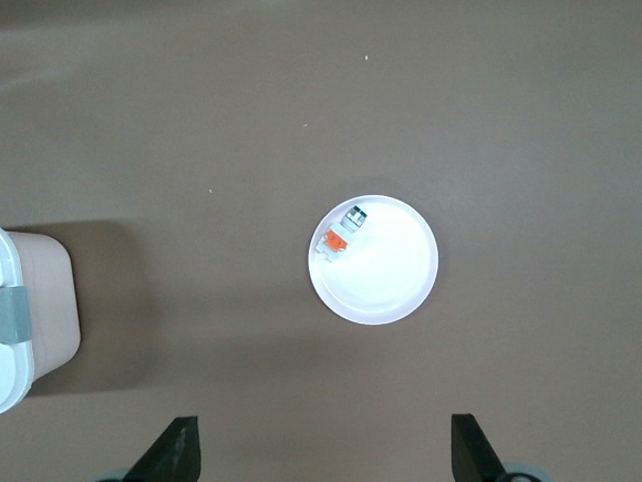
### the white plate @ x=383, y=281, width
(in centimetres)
18.6 cm.

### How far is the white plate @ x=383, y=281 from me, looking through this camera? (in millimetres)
626 mm.

